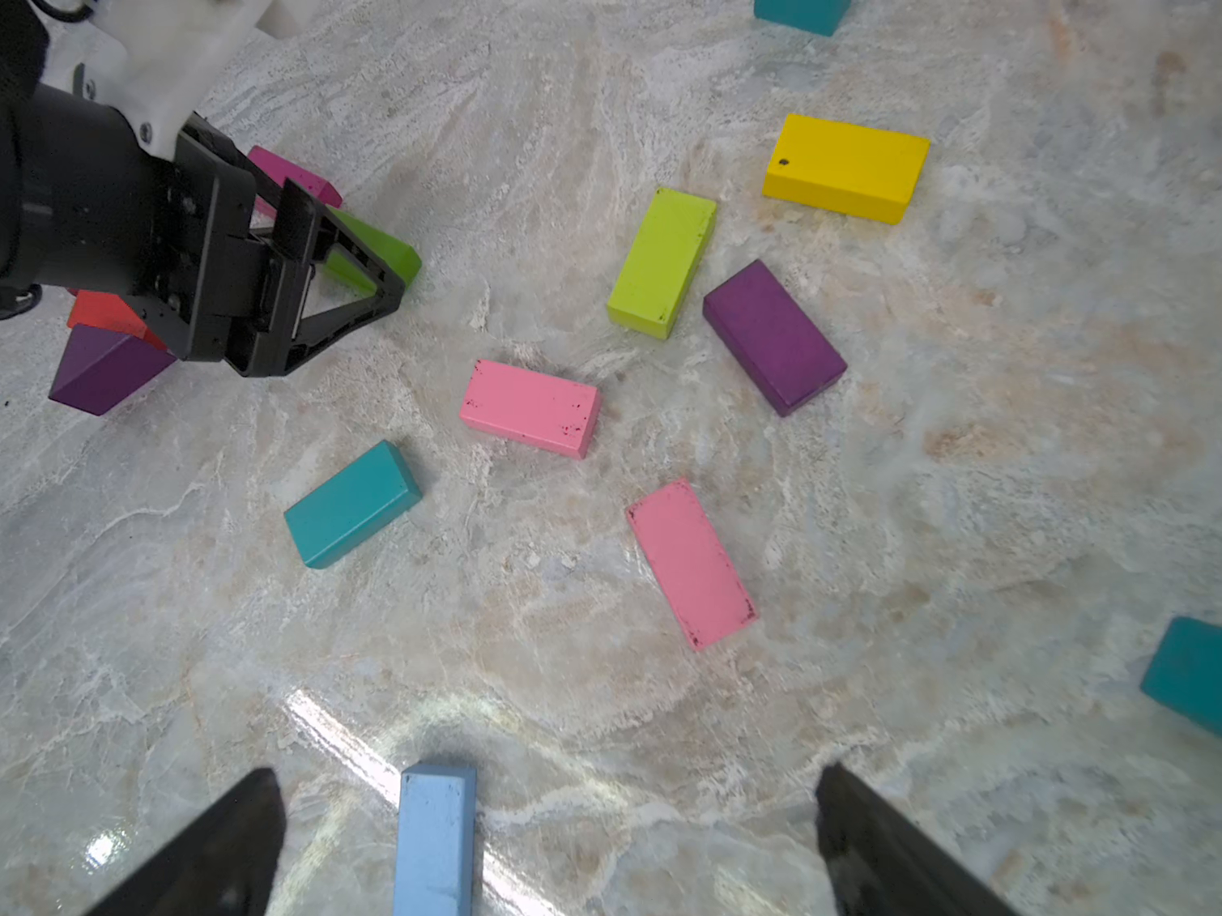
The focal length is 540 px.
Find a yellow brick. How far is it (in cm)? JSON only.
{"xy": [843, 167], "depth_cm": 23.8}
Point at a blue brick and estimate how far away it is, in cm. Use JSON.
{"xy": [432, 888], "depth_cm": 21.4}
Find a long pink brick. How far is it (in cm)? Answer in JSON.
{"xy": [691, 564], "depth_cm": 21.9}
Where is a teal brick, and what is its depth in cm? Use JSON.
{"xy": [373, 491], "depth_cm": 25.4}
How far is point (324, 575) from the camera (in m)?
0.268
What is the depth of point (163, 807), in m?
0.260
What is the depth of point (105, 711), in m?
0.277
